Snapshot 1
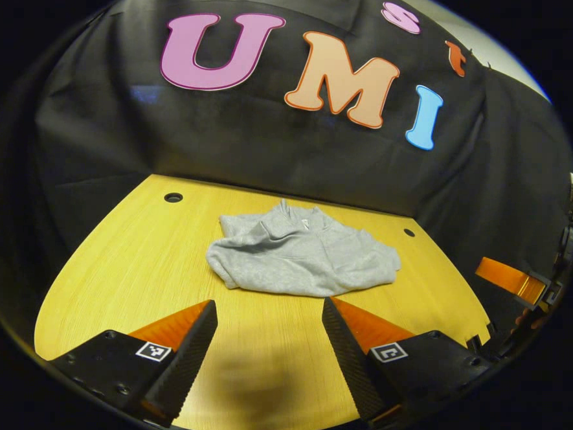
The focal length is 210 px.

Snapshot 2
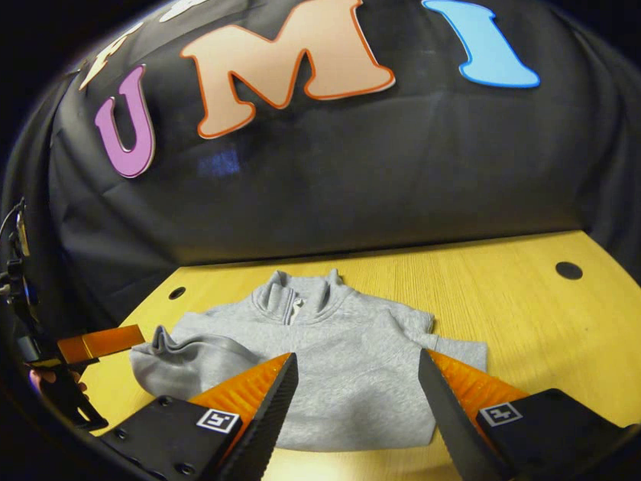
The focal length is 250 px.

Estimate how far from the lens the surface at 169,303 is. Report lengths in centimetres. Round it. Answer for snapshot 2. That's 51 cm.
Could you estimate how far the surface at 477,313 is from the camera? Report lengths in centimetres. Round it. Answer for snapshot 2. Depth: 27 cm.
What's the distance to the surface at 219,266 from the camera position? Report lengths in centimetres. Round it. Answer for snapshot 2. About 61 cm.
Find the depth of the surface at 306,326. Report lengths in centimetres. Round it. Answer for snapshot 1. About 30 cm from the camera.
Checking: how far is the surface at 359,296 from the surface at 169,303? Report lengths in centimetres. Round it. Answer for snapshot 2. I'd say 48 cm.
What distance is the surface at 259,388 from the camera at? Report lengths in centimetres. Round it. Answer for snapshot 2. Looks like 10 cm.
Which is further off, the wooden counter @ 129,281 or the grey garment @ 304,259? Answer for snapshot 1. The grey garment is the farther one.
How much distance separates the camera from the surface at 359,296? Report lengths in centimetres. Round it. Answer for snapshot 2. 35 cm or so.
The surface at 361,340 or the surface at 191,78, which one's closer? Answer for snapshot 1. Looks like the surface at 361,340.
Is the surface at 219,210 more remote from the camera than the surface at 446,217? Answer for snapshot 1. no
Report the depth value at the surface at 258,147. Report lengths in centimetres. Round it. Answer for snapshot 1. 55 cm, roughly.
